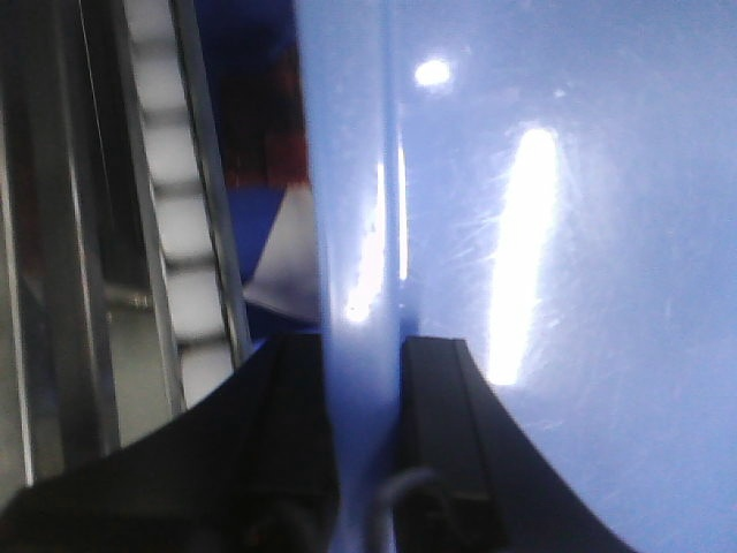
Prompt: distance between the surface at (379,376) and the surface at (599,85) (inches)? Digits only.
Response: 4

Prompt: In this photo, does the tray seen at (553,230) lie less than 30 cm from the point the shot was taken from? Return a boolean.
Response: True

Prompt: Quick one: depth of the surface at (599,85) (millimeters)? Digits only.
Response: 159

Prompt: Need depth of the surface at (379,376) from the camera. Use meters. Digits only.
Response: 0.09

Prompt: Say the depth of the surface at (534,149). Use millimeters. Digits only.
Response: 157

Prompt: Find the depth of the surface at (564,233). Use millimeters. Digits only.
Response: 162

